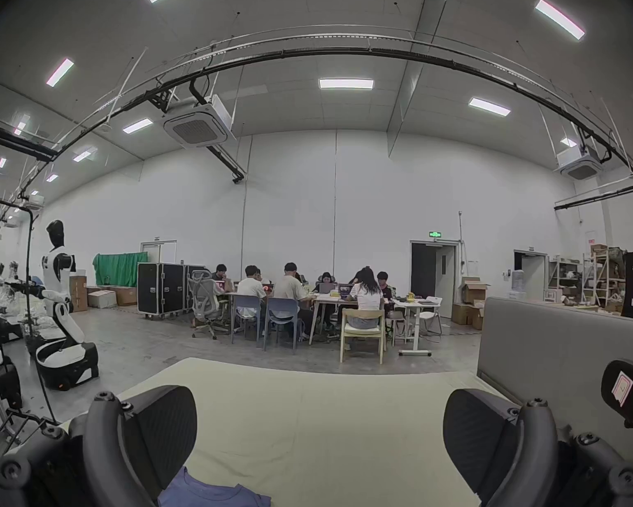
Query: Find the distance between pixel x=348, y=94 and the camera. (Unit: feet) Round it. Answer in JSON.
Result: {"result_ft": 16}
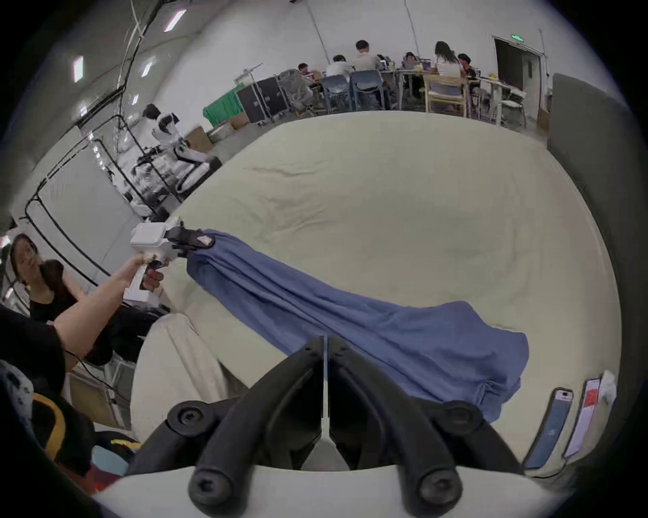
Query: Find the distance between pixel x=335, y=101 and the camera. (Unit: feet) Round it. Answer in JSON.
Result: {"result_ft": 10}
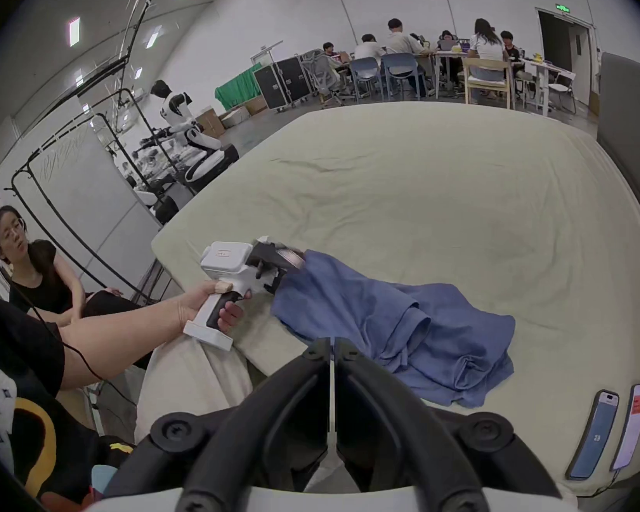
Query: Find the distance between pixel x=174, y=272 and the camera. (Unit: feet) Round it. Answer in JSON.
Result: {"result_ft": 2}
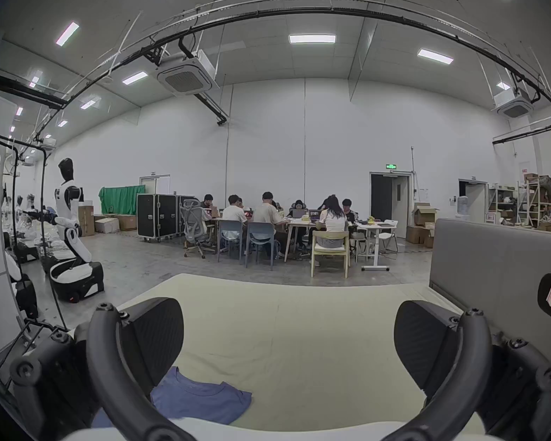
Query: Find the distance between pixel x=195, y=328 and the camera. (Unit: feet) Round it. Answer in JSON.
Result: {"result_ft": 3}
